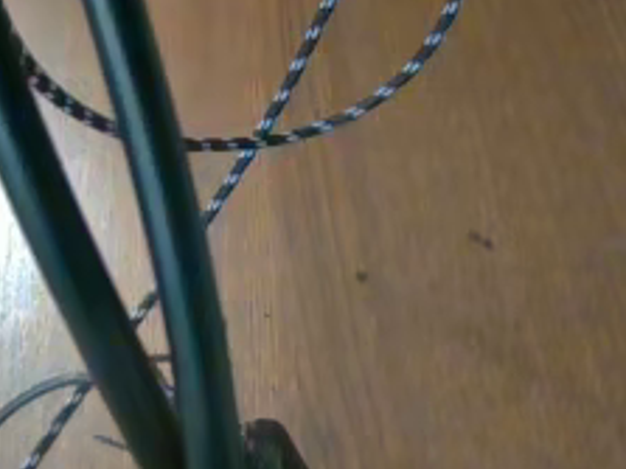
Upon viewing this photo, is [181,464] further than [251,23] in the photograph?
No

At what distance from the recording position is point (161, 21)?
0.511 meters

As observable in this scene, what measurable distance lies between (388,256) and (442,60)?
4.74 inches

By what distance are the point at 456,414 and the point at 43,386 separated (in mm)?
174

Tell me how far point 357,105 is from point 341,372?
5.54 inches

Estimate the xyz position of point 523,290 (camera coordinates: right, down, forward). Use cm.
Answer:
(8.8, 2.2, 39.9)

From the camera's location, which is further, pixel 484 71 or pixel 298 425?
pixel 484 71

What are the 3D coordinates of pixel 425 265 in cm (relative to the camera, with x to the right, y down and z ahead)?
(4.8, 1.2, 41.0)

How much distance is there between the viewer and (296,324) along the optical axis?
0.401 m

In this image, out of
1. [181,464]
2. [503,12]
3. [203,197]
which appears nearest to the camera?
[181,464]

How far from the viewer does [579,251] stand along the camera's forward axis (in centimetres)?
40.6

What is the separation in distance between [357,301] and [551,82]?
0.505 ft

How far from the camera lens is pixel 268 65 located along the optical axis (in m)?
0.484

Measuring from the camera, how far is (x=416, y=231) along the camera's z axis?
41.9 centimetres

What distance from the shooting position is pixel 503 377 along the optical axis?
0.379 m

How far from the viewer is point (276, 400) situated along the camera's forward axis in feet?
1.254

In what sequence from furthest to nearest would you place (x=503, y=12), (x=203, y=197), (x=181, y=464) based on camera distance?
(x=503, y=12)
(x=203, y=197)
(x=181, y=464)

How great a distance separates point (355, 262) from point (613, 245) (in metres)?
0.111

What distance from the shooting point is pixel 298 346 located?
395 millimetres

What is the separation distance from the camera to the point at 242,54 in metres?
0.490

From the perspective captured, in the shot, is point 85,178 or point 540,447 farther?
point 85,178

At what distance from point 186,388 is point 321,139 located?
14.87 inches

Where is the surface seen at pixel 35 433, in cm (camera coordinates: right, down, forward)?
(-11.7, 8.3, 38.4)
